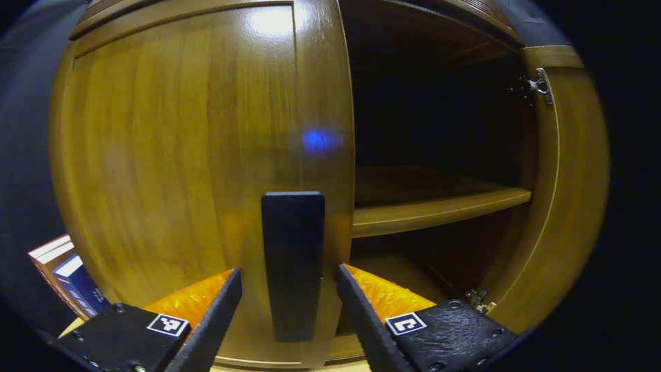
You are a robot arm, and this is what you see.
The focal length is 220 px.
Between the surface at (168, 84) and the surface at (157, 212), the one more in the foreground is the surface at (168, 84).
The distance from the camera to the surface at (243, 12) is 3 inches.
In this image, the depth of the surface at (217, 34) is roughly 4 inches.
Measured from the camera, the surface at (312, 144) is 5 inches away.
